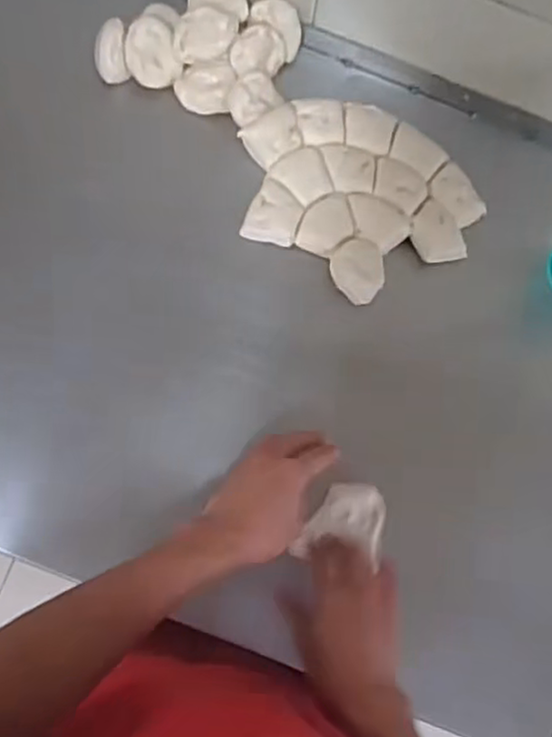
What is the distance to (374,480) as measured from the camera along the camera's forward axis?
25.37 inches

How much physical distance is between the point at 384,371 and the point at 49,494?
0.35 meters

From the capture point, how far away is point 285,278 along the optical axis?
674 millimetres

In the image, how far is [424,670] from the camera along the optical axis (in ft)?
1.94

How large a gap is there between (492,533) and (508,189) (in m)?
0.39

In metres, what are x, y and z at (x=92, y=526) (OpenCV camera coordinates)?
(-0.172, 0.153, 0.602)

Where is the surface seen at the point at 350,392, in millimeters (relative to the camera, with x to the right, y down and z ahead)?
(74, 31, 666)

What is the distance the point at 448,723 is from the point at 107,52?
0.73 m

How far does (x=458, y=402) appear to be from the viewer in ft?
2.11

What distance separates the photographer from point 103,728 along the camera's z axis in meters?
0.43

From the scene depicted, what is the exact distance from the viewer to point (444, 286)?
2.212 feet

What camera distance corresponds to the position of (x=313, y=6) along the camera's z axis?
0.71 m

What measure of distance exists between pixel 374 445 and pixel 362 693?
24.6cm

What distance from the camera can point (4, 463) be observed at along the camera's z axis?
2.020 feet

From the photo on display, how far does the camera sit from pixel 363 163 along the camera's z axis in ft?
2.31

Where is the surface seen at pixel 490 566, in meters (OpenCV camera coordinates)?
(0.202, 0.192, 0.607)

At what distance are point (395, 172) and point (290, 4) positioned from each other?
0.20m

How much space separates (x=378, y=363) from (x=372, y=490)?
129mm
